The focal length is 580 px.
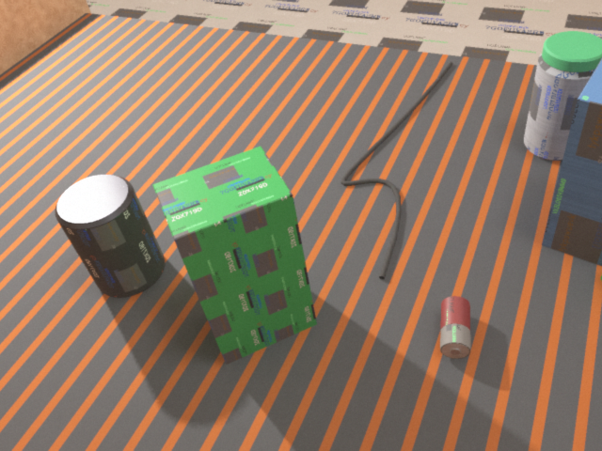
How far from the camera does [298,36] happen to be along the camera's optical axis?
2743 mm

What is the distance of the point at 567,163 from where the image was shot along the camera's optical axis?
0.505m

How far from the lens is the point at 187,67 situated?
92.9 cm

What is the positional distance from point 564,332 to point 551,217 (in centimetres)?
11.2

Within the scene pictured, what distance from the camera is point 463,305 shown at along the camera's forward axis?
518mm

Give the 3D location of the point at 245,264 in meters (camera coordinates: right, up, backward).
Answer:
(-0.044, -0.031, -0.462)

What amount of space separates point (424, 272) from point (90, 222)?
32.1 cm

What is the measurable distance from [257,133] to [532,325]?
0.431m

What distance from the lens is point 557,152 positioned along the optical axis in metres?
0.655

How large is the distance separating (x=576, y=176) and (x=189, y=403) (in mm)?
396

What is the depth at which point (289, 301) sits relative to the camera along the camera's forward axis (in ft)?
1.686

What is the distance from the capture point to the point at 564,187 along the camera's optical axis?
1.716 feet

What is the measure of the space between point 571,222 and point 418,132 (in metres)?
0.253

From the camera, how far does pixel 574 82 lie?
0.590 metres

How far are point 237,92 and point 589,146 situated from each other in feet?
1.711

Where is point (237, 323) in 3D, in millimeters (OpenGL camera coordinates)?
(-55, -85, -505)

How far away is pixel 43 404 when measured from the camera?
53.4cm

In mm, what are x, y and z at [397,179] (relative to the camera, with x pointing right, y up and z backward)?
(114, 54, -683)
